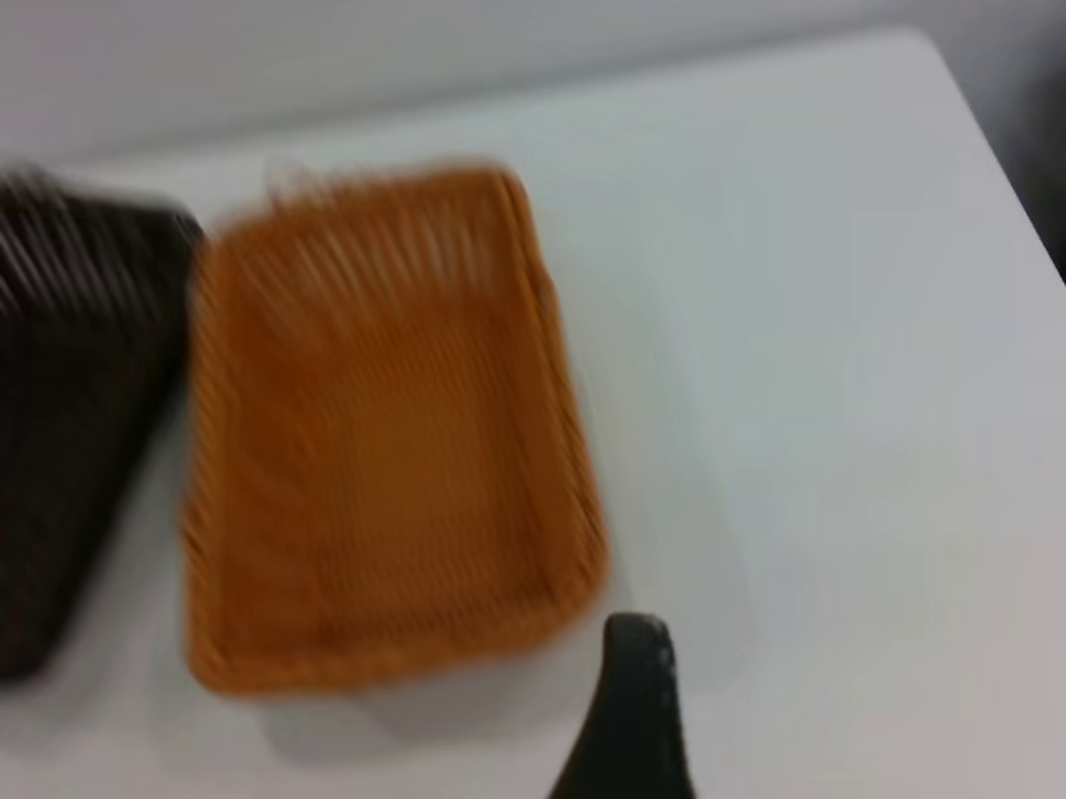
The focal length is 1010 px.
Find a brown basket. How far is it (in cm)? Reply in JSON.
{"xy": [393, 520], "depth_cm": 57.0}
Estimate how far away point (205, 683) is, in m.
0.442
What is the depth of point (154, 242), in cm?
66.8
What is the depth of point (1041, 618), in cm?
48.4
